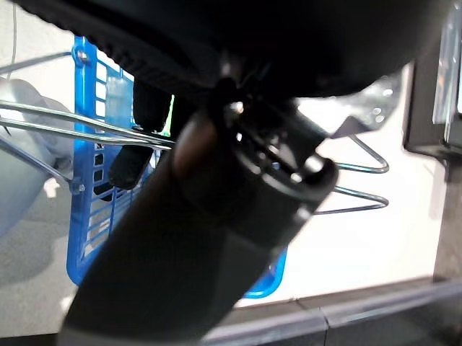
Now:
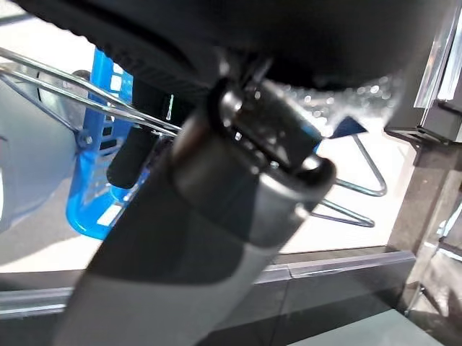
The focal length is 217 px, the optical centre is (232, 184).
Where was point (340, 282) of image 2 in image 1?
[387, 327]
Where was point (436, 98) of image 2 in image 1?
[456, 111]
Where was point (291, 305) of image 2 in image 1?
out of view
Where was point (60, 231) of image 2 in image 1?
[65, 286]
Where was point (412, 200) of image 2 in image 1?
[452, 220]
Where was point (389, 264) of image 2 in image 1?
[442, 299]
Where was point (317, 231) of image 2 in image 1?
[350, 266]
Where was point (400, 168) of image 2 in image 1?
[430, 187]
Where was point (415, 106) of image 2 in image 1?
[434, 122]
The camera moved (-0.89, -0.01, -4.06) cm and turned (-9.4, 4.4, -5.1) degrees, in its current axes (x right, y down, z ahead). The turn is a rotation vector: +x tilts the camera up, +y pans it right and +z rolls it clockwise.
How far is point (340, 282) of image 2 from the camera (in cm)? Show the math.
Same point in image 1: (387, 327)
Lens distortion: small
Corrected for the turn = (387, 327) rotated by (9.4, -4.4, 5.1) degrees = (341, 286)
Disparity in y = 286 - 282 = 4 px, too small to triangulate
Depth by eye: about 82.4 cm
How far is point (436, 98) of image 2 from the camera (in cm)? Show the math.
Same point in image 1: (456, 111)
Lens distortion: too large to triangulate
Depth by eye: about 76.2 cm
